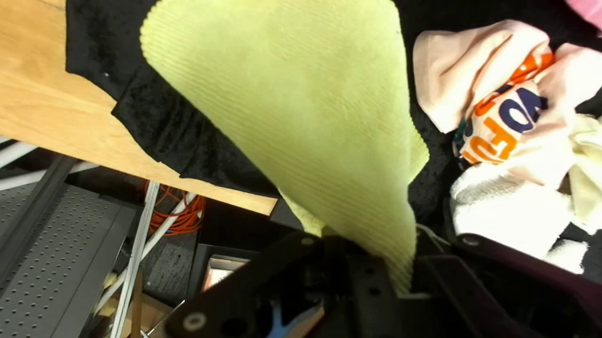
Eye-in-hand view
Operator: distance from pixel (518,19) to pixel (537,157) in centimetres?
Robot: Around 15.6 cm.
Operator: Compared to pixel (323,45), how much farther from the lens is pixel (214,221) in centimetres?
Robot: Around 91.4 cm.
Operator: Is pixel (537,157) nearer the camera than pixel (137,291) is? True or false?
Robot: True.
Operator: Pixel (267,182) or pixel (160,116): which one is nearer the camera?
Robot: Pixel (160,116).
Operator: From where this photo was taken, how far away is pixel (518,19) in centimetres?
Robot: Around 38.4 cm.
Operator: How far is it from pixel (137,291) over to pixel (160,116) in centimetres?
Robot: Around 138.7 cm.
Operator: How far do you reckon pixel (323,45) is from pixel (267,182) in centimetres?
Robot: Around 29.8 cm.
